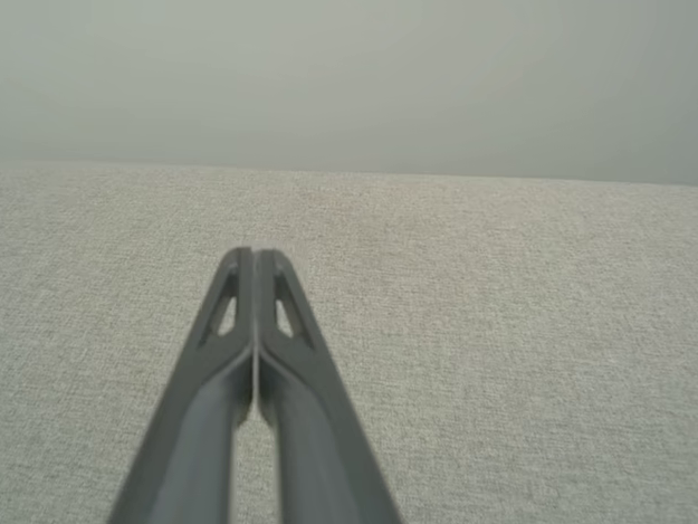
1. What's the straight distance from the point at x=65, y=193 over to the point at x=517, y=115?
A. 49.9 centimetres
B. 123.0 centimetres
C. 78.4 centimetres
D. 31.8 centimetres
A
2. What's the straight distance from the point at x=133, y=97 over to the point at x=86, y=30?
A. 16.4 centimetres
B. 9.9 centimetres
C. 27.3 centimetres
B
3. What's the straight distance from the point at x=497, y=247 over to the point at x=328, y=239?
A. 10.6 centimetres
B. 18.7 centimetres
A
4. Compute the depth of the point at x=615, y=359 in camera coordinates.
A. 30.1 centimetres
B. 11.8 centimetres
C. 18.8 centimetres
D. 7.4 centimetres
A
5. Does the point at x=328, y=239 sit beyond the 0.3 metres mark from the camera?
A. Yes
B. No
A
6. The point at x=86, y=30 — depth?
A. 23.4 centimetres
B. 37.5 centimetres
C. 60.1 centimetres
C
